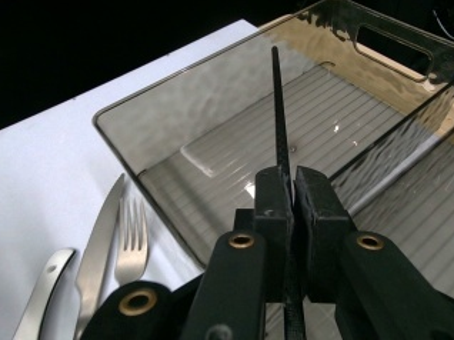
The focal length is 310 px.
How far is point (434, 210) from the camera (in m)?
0.241
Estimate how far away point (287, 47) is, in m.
0.316
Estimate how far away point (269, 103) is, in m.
0.327
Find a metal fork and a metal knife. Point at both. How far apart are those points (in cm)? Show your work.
Metal fork: pixel (132, 257), depth ≈ 23.4 cm
Metal knife: pixel (93, 263), depth ≈ 23.4 cm
Gap in the image plane ≈ 2.9 cm
Depth gap = 23.4 - 23.4 = 0.0 cm
Total distance = √(gap in the image plane² + depth gap²) = √(2.9² + 0.0²) = 2.9 cm
